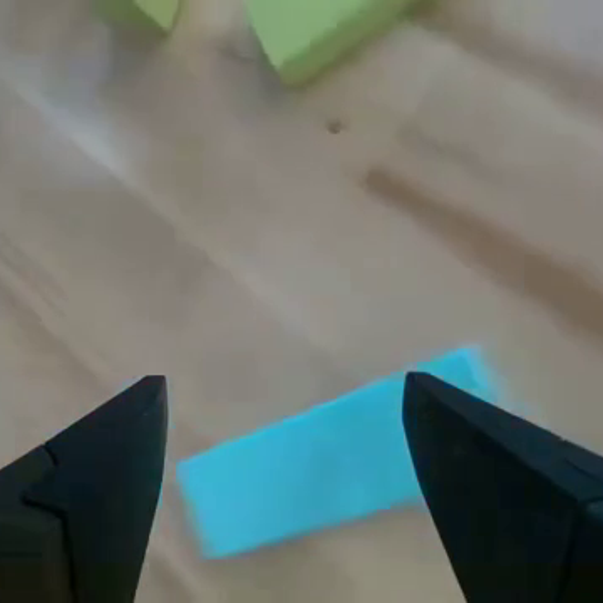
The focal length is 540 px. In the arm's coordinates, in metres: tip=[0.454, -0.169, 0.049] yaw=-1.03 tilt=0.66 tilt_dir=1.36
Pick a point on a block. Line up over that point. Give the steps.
Block: at (339, 451)
Going straight down, the gripper lands at: (352, 383)
Gap right in the picture ≈ -0.002 m
Gap up in the picture ≈ -0.017 m
Picture right, in the arm's axes = (cos(yaw), sin(yaw)) = (cos(-1.03), sin(-1.03)) = (0.515, -0.857)
Picture up, in the arm's axes = (-sin(yaw), cos(yaw)) = (0.857, 0.515)
Move = gap right × picture right + gap up × picture up = -0.002 × (0.515, -0.857) + (-0.017) × (0.857, 0.515) = (-0.016, -0.007) m
Goal = tip + move = (0.454, -0.169) + (-0.016, -0.007) = (0.438, -0.176) m
Length of the move = √((-0.016)² + (-0.007)²) = 0.017 m
Lined up already (within 0.02 m)? 0.017 < 0.02, so yes
